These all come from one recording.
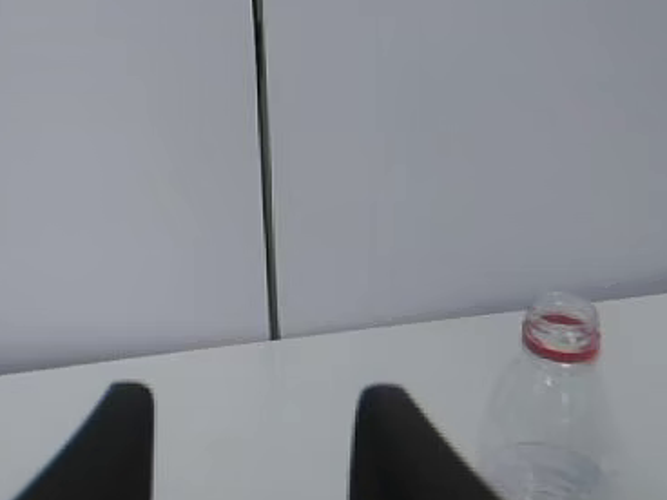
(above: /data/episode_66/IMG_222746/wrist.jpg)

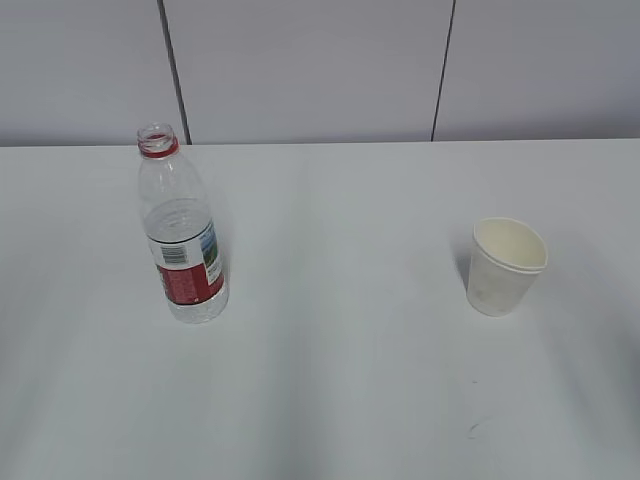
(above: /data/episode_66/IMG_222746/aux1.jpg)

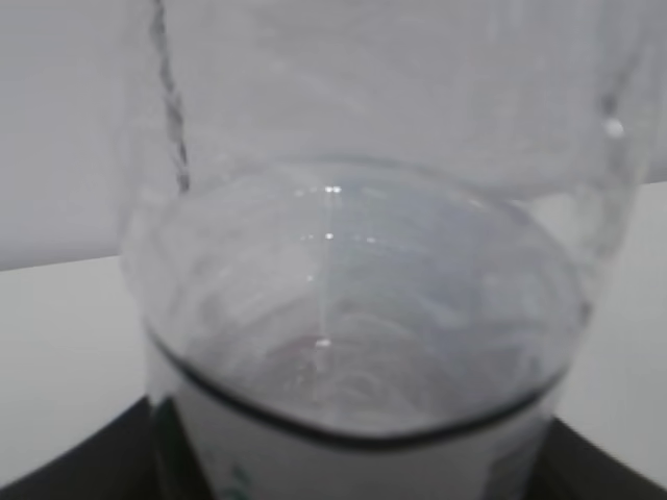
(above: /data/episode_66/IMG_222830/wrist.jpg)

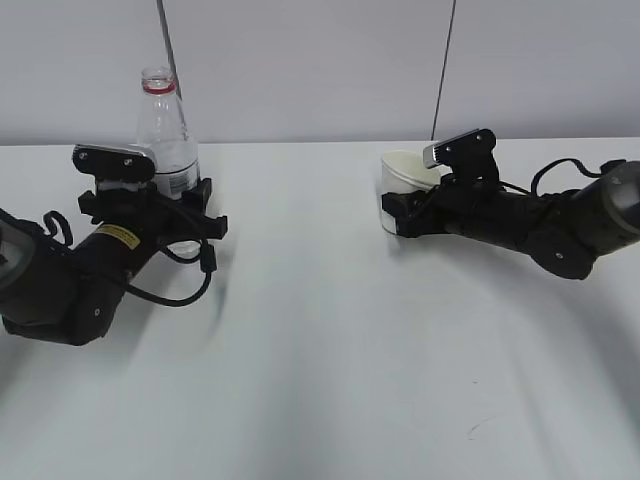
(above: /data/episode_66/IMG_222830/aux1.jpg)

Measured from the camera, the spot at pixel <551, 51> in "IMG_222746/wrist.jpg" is 65.8 cm away.
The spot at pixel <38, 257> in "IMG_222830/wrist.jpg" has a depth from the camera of 30.4 cm.
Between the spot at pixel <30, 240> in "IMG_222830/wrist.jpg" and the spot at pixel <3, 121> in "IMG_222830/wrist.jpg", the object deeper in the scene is the spot at pixel <30, 240> in "IMG_222830/wrist.jpg".
